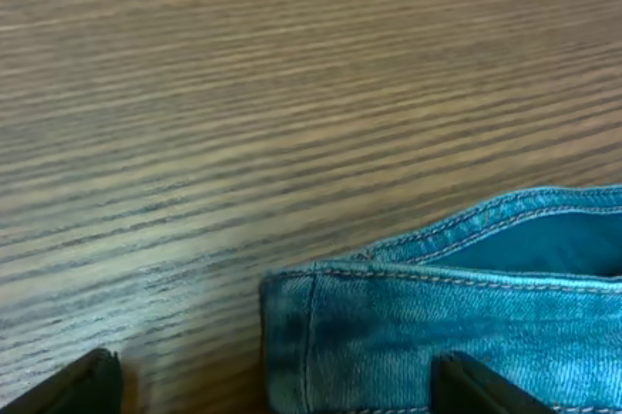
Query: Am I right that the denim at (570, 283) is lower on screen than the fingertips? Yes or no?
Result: no
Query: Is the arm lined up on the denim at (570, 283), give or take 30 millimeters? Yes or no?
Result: no
